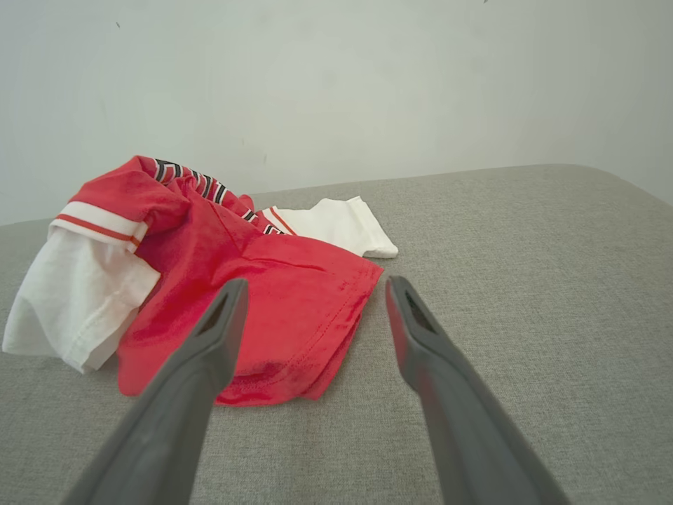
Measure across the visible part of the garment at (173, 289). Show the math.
Physical size ≈ 19.3 cm
Endpoints: (48, 241), (345, 355)
Apparent size = √((345 − 48)² + (355 − 241)²) = 318 px
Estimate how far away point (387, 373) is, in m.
0.214
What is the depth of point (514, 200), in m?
0.363
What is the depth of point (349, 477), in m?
0.175
